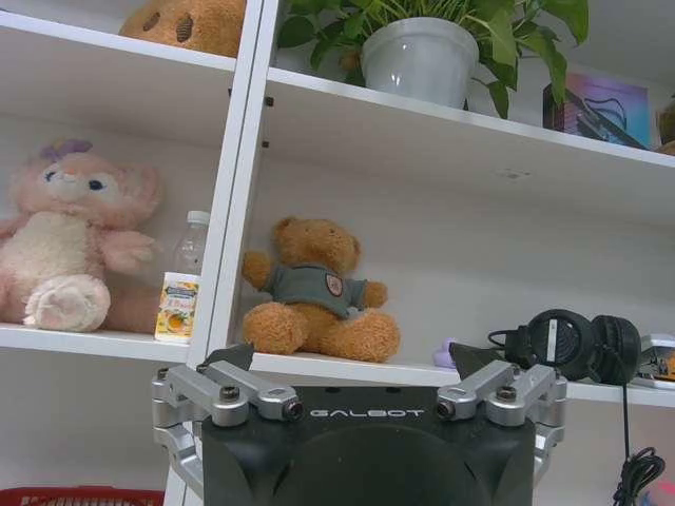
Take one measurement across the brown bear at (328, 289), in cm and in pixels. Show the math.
Actual size ≈ 20.8 cm
Endpoints: (249, 282), (386, 294)
Size in the image = √((386 - 249)² + (294 - 282)²) = 138 px
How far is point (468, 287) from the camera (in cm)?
76.7
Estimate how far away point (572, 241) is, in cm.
82.2
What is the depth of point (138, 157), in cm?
68.6
